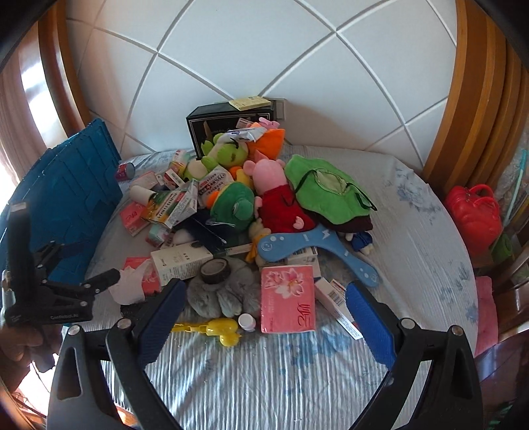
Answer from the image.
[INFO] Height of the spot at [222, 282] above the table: 6.9 cm
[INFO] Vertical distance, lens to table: 38.5 cm
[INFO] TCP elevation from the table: 26.1 cm
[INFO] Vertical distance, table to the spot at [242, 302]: 4.8 cm
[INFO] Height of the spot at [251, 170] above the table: 11.3 cm
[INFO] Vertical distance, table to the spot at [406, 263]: 0.0 cm
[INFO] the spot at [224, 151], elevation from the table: 13.7 cm
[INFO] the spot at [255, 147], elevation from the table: 12.0 cm
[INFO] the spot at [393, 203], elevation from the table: 0.0 cm
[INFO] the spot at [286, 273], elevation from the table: 6.6 cm
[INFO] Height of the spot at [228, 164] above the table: 10.8 cm
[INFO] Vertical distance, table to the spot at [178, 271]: 8.0 cm
